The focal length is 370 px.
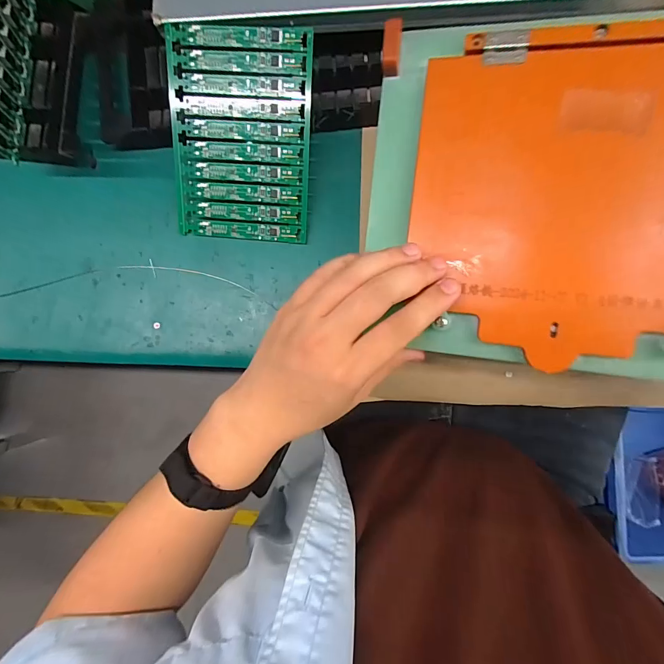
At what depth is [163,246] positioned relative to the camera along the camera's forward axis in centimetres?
35.4

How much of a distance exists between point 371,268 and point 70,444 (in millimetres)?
1533

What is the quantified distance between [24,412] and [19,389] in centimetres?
11.2

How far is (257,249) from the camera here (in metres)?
0.345

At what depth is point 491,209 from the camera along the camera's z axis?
0.240 m

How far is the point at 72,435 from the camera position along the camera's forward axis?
1315 millimetres

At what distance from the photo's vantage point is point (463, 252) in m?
0.246

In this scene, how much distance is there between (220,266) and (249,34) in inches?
7.35

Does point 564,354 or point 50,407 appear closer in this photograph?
point 564,354

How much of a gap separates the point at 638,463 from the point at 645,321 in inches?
36.98

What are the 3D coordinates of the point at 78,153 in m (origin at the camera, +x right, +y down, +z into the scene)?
(-0.241, -0.170, 0.349)

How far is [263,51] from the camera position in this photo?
294 mm

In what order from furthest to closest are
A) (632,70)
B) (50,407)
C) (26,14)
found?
1. (50,407)
2. (26,14)
3. (632,70)

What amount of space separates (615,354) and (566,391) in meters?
0.126

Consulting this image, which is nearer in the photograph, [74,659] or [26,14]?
[74,659]

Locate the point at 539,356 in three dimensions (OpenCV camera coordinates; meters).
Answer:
(0.136, 0.016, 0.240)

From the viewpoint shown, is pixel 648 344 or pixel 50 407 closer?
pixel 648 344

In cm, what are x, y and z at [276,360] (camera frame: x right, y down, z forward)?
(-3.7, 1.9, 24.5)

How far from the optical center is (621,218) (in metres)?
0.221

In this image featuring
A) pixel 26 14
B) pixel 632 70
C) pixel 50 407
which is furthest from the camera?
pixel 50 407

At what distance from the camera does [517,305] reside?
239 millimetres

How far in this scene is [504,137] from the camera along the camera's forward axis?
0.235 meters

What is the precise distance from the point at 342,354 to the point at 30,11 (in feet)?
1.337
